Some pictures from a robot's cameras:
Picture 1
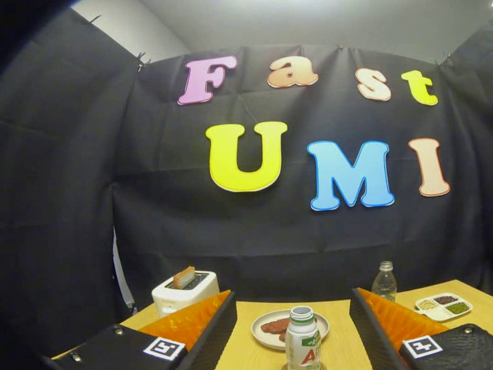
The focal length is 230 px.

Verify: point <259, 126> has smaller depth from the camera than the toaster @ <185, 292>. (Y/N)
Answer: N
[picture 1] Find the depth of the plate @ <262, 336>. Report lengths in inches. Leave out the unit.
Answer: 16.4
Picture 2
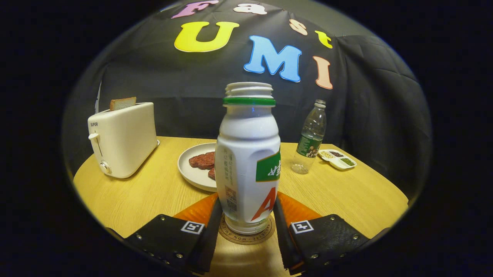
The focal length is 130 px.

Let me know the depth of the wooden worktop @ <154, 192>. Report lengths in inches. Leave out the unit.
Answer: 6.8
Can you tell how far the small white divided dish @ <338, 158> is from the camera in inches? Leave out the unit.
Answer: 15.7
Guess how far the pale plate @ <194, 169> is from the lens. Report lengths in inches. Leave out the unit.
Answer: 10.3
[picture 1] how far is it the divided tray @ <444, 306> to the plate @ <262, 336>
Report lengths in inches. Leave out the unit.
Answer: 19.4
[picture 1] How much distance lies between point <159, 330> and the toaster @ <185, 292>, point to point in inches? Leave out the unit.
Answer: 15.7
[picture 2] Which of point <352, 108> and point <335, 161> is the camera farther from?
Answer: point <352, 108>
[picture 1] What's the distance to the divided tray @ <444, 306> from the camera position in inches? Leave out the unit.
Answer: 13.0
